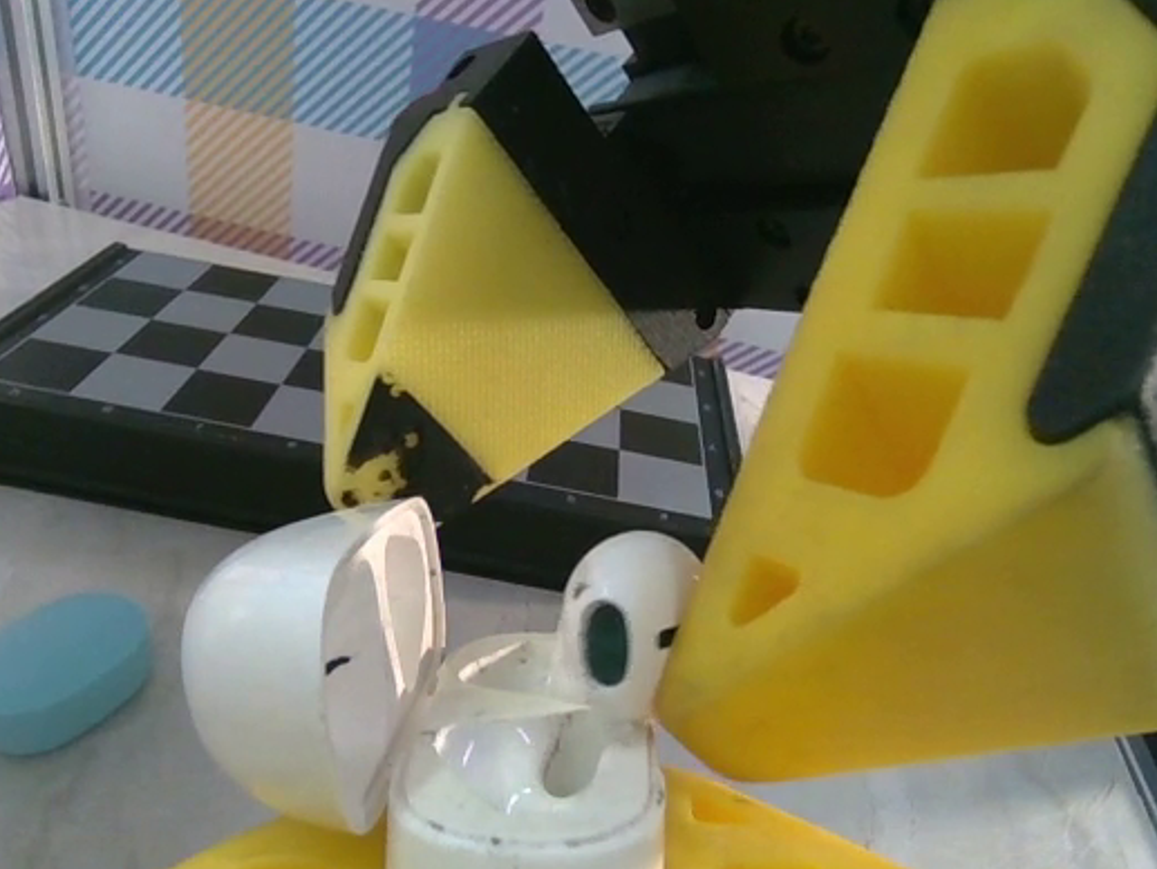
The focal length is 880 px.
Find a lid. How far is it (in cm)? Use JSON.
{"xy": [300, 664], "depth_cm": 5.8}
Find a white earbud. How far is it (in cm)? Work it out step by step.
Location: (605, 619)
Edges: (591, 704), (648, 534)
Apparent size = sqrt((648 - 591)^2 + (704 - 534)^2) = 179 px
Physical size: about 1.5 cm
Distance = focal length * physical size / apparent size = 880 * 1.5 / 179 = 7.4 cm
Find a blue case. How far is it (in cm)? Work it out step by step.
Location: (54, 673)
Edges: (28, 615), (91, 731)
Apparent size = sqrt((91 - 28)^2 + (731 - 615)^2) = 132 px
Physical size: about 4.5 cm
Distance = focal length * physical size / apparent size = 880 * 4.5 / 132 = 30.0 cm
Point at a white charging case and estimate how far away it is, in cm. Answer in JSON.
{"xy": [518, 865], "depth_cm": 5.4}
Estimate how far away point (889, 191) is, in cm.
6.6
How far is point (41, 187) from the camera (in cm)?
69.8
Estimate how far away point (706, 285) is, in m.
0.16
